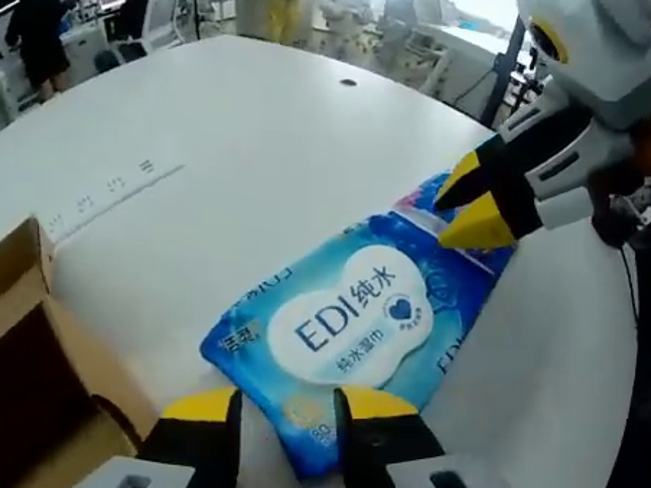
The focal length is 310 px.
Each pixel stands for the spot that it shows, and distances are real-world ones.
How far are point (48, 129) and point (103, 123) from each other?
0.547ft

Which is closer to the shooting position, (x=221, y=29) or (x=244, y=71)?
(x=244, y=71)

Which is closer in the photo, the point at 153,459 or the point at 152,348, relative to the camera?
the point at 153,459

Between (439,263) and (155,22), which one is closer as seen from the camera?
(439,263)

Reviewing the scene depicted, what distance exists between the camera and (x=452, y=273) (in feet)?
0.658

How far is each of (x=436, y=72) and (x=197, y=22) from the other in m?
2.768

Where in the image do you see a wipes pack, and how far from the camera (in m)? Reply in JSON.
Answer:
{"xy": [355, 329], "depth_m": 0.167}

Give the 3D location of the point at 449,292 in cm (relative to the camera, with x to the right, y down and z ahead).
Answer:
(8.4, 3.2, 19.2)

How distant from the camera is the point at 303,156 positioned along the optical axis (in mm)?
330

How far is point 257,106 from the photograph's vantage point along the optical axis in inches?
16.00

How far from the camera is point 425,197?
0.779 feet

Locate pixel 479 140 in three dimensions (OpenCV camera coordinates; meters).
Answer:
(0.251, -0.165, 0.425)

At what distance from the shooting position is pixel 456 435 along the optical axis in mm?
162

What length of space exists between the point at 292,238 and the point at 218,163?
133 millimetres

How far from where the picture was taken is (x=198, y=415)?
0.081 m

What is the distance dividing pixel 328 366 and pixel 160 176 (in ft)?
0.862

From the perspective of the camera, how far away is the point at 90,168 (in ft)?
0.957

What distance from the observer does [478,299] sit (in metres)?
0.191
